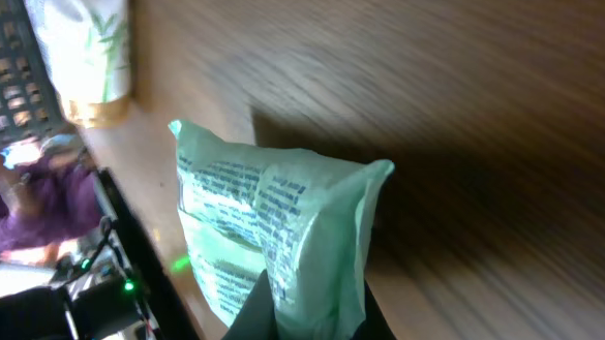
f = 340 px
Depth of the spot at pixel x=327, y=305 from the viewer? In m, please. About 0.068 metres from the camera.
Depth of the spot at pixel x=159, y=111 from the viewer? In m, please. About 0.239 metres from the camera.
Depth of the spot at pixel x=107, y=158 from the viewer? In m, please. About 0.495 metres from the camera.
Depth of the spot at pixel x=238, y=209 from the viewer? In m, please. About 0.098 metres from the camera.
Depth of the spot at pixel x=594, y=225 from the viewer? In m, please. About 0.061 metres from the camera.
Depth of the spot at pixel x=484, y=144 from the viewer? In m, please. About 0.072 metres from the camera.
